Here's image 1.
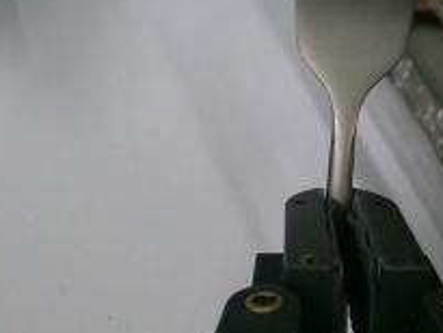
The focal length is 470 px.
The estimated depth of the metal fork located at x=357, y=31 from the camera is 8.1 cm.
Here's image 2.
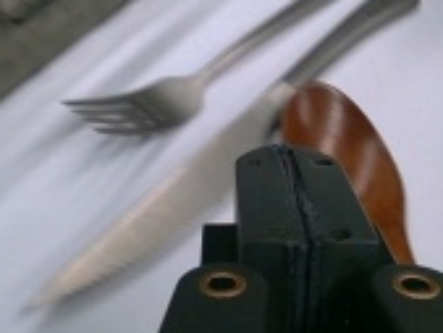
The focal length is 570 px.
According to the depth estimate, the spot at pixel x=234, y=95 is 23.7 cm from the camera.
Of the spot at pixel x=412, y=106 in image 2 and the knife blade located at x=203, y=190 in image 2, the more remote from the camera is the spot at pixel x=412, y=106 in image 2.
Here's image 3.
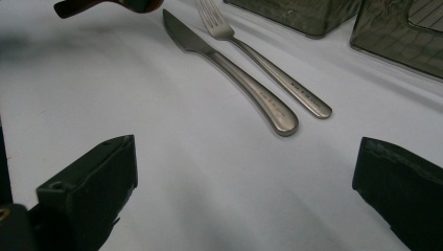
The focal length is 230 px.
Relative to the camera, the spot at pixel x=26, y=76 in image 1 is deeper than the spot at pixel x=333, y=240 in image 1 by 14.4 cm.
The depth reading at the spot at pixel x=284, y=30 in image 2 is 26.3 cm.
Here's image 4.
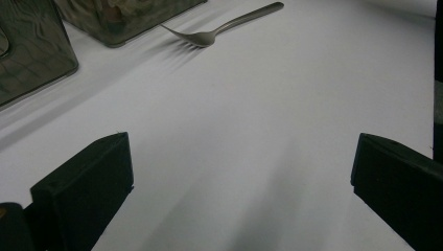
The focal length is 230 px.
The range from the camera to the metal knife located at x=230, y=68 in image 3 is 19.8 cm.
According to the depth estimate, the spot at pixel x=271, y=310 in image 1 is 6.5 cm from the camera.
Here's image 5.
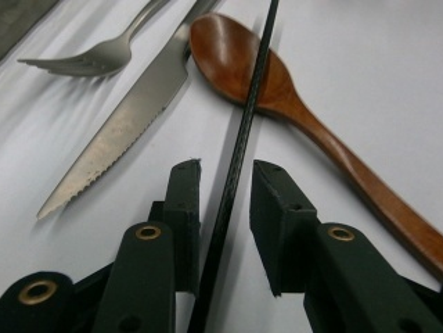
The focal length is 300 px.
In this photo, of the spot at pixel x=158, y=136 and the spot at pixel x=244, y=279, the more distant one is the spot at pixel x=158, y=136.
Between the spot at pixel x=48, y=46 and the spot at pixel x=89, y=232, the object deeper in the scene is the spot at pixel x=48, y=46.
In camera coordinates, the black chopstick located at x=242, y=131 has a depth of 14.0 cm.
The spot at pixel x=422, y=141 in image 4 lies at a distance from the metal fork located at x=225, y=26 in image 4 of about 21.0 cm.
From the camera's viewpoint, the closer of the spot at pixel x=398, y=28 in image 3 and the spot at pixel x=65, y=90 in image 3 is the spot at pixel x=398, y=28 in image 3.
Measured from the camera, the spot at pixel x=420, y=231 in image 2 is 21.2 cm away.
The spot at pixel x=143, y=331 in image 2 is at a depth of 17.9 cm.
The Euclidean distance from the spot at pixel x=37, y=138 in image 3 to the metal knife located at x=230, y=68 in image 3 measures 16.6 cm.
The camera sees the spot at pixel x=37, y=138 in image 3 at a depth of 17.8 cm.
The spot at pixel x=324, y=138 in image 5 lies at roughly 13.7 cm from the camera.
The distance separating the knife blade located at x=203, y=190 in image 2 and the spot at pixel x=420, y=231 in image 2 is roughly 8.3 cm.
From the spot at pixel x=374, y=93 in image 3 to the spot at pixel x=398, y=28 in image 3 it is 5.1 cm.
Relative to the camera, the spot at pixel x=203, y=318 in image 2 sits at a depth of 6.5 cm.
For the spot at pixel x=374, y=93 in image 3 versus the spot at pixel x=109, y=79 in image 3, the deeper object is the spot at pixel x=109, y=79 in image 3.
